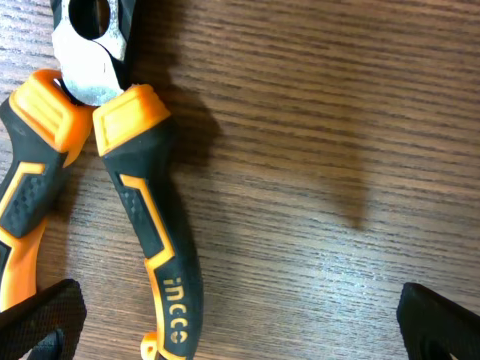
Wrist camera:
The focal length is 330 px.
I'm trying to aim at the orange-and-black pliers — tell me the sideways and up/down shift.
=> Roughly 46 millimetres to the left and 55 millimetres up.
By how much should the gripper move forward to bring its tips level with the orange-and-black pliers?
=> Looks like 13 millimetres.
